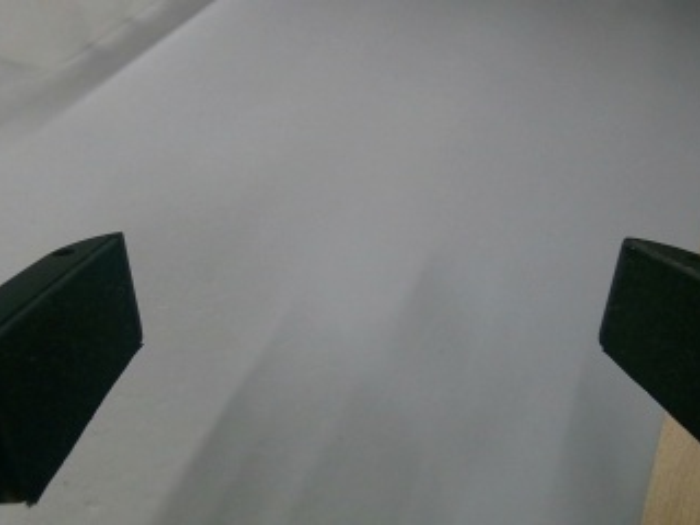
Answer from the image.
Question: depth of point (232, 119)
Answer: It's 0.194 metres away.

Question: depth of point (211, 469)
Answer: It's 0.125 metres away.

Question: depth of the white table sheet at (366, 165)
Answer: It's 0.184 metres away.

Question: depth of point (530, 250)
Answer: It's 0.167 metres away.

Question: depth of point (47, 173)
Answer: It's 0.175 metres away.

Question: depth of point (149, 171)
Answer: It's 0.178 metres away.

